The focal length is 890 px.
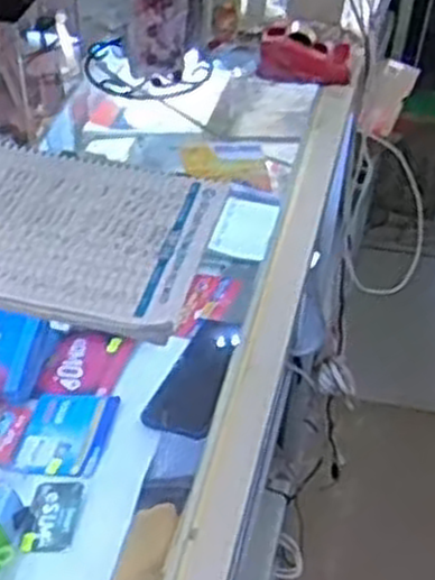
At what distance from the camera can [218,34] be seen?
93.5 cm

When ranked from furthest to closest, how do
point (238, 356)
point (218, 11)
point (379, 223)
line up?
point (379, 223) > point (218, 11) > point (238, 356)

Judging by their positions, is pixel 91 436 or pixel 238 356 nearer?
pixel 238 356

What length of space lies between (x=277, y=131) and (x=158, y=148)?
0.733 feet

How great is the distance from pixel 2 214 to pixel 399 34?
6.091 ft

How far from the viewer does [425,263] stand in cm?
254.7

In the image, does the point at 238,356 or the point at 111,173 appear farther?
the point at 111,173

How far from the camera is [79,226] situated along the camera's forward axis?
30.80 inches

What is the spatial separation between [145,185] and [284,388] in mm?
611

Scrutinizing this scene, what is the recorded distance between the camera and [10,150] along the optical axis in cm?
87.0

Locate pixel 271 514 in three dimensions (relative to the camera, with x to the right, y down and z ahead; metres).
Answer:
(0.087, 0.357, 1.405)

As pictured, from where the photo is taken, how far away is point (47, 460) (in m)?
0.916

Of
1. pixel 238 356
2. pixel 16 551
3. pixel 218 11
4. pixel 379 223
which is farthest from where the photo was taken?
pixel 379 223

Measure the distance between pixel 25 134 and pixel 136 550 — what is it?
0.491 meters

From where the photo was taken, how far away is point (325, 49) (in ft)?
3.307

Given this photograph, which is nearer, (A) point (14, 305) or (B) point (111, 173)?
(A) point (14, 305)

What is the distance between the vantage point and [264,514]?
138.8 centimetres

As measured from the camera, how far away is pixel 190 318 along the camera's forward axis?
1.061m

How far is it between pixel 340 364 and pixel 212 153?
1.274 feet

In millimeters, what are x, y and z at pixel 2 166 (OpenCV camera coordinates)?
(-204, -117, 853)

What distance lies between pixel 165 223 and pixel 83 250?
0.258 ft

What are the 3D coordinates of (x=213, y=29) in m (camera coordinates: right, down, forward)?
(-0.006, -0.258, 0.929)

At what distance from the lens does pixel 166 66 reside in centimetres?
90.4
